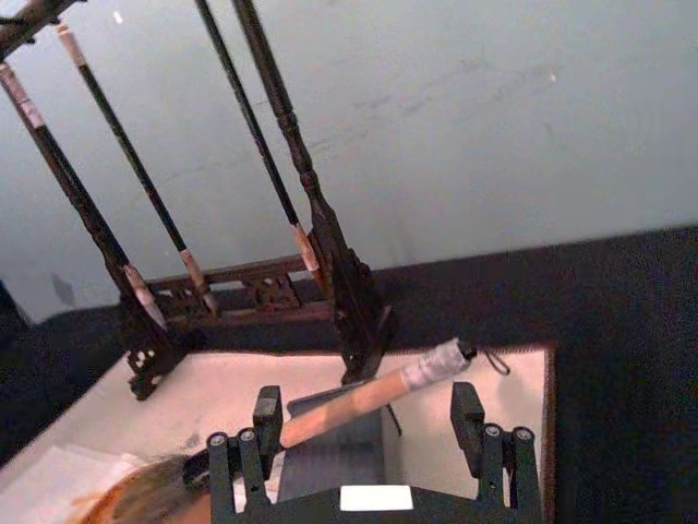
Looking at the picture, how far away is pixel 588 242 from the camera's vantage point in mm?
396

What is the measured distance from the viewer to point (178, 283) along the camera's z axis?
0.408 metres

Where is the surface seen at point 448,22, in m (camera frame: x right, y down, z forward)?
(0.087, -0.204, 0.362)

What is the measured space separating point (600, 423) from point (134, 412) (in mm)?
407

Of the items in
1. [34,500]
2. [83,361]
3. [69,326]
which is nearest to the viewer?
[34,500]

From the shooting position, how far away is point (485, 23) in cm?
35.3

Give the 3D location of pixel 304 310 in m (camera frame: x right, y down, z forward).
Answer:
(-0.035, 0.040, 0.361)

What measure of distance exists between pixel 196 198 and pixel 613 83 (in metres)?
0.481

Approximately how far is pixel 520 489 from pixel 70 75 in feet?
2.169

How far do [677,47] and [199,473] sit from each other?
446 millimetres

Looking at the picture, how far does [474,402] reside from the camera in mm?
150

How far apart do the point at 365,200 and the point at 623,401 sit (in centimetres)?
31.0

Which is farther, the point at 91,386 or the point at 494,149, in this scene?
the point at 91,386

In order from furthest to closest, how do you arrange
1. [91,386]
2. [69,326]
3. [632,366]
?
[69,326] > [91,386] > [632,366]

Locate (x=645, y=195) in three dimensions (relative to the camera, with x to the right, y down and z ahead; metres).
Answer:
(0.262, -0.058, 0.373)

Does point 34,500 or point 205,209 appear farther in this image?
point 205,209

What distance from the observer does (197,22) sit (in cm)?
44.6

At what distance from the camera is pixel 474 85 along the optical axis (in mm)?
380

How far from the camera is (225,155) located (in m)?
0.523

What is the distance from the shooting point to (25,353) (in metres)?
0.728

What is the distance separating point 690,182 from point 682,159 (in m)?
0.022

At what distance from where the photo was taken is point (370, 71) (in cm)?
40.7

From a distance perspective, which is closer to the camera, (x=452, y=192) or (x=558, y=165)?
(x=558, y=165)
